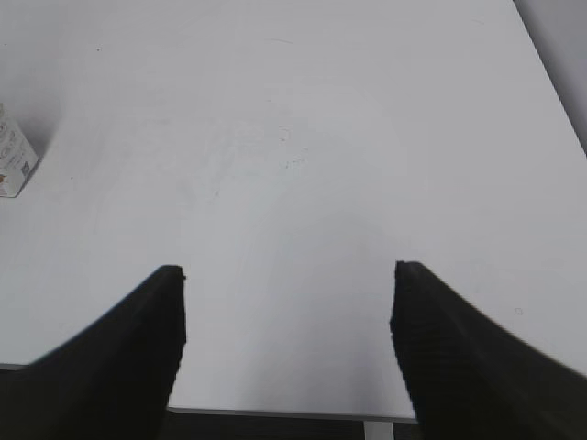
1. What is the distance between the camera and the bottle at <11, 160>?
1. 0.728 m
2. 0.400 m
2.
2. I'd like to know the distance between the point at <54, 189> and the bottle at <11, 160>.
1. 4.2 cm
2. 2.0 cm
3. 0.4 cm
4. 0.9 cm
1.
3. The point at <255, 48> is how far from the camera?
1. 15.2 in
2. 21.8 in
2.
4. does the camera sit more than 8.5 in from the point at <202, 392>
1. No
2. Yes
2.
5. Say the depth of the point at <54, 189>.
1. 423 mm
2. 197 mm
1.
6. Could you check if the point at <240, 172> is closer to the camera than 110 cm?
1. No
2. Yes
2.
